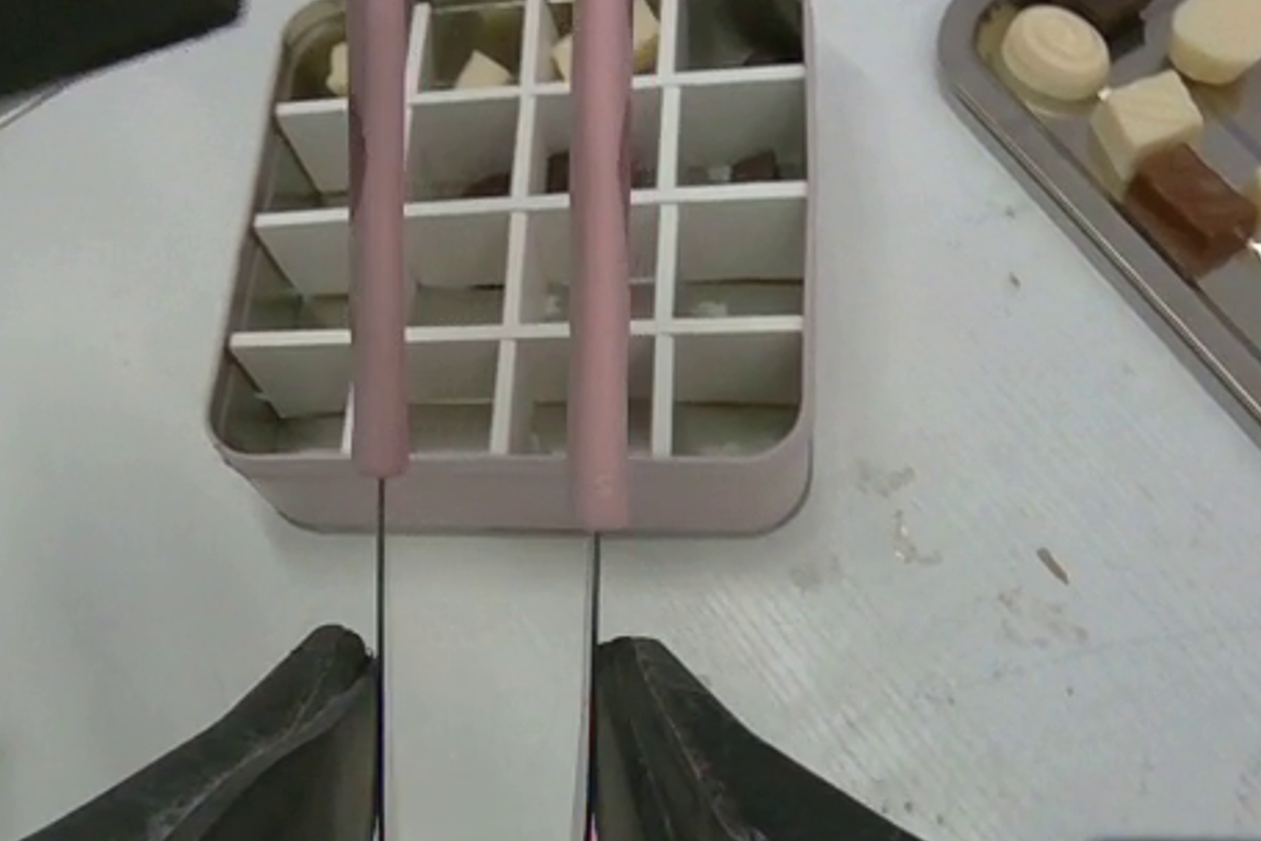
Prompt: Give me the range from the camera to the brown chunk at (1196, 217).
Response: 37.1 centimeters from the camera.

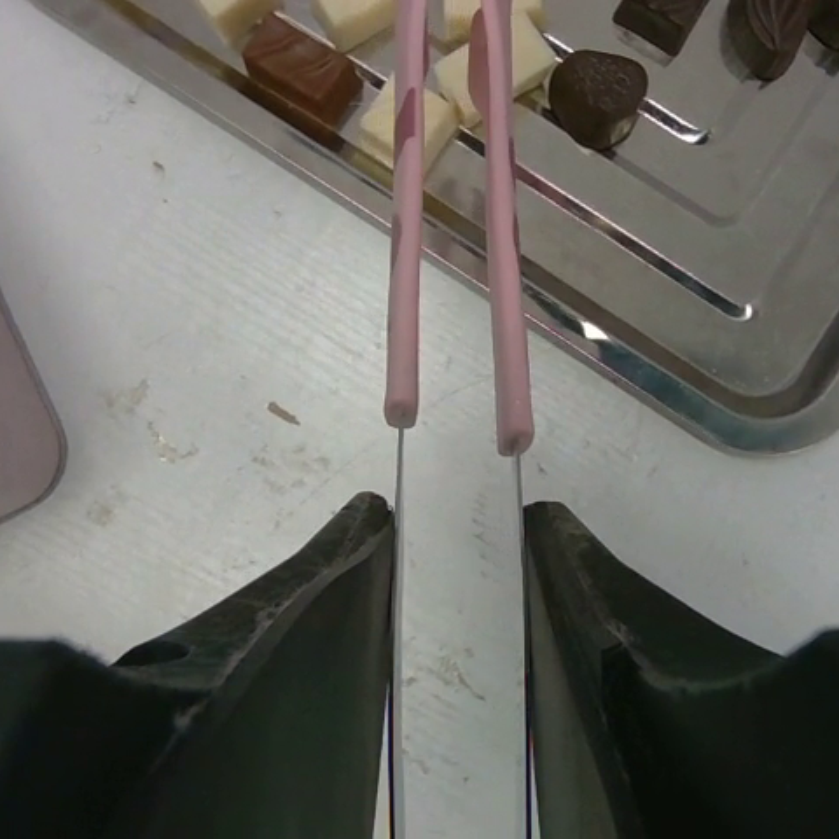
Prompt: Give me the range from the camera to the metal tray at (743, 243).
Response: 26.2 centimeters from the camera.

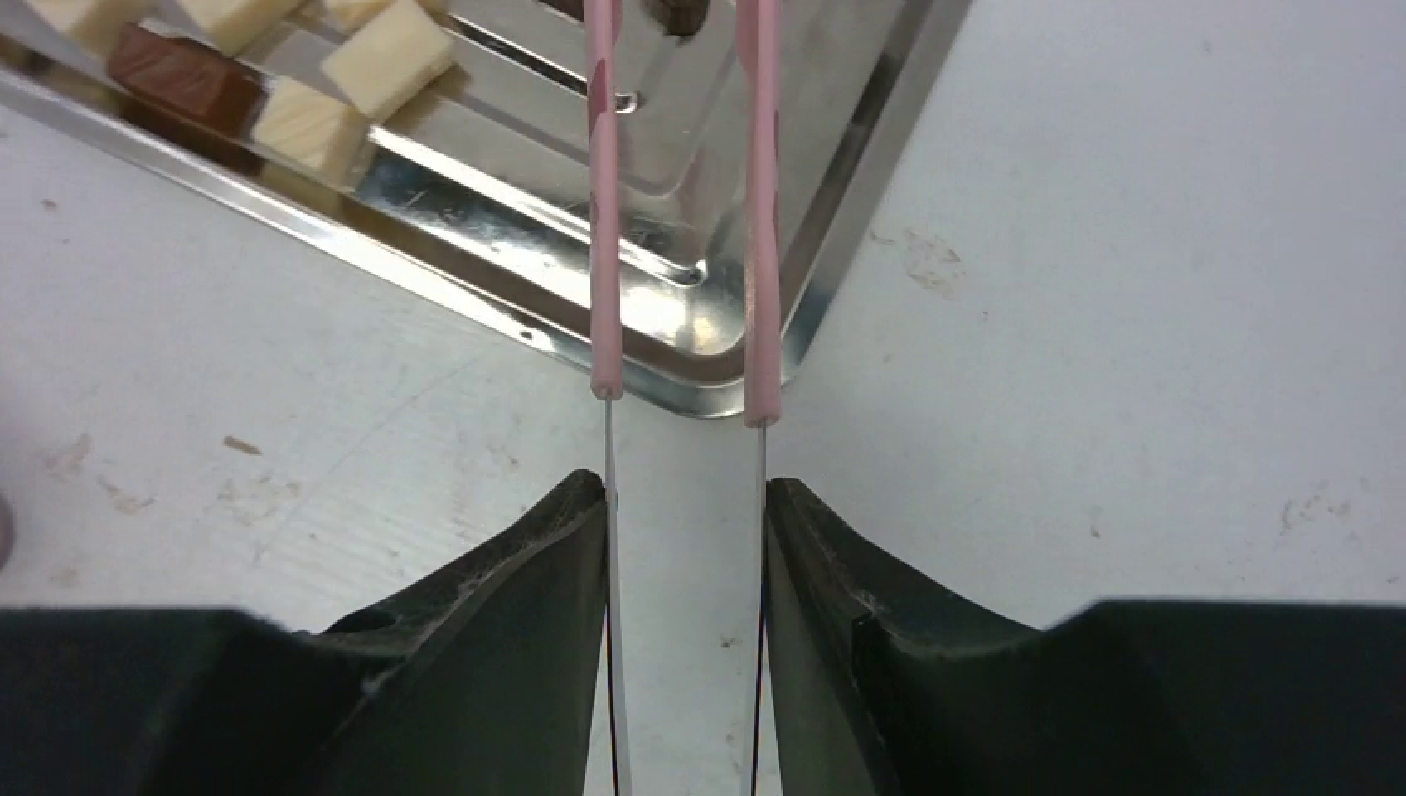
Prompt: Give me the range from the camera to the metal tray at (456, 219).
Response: 24.2 centimeters from the camera.

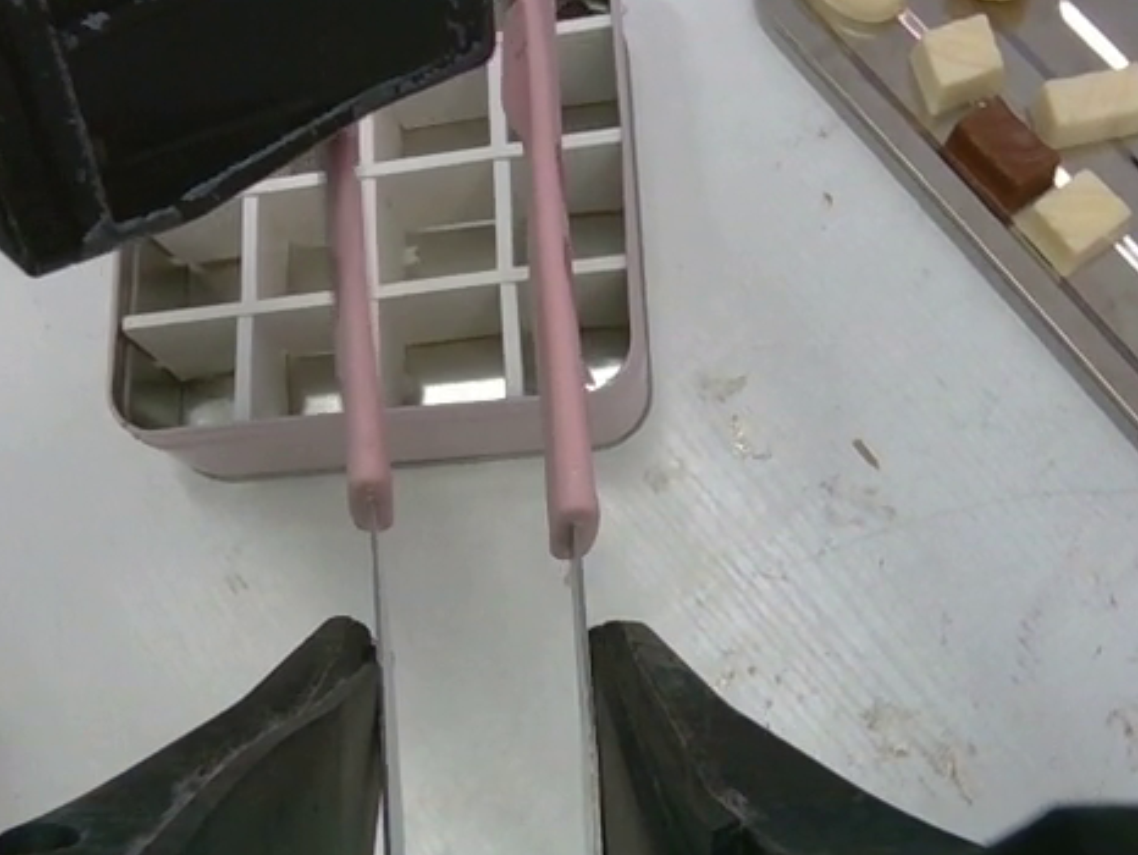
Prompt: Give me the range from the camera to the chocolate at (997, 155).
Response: 36.6 centimeters from the camera.

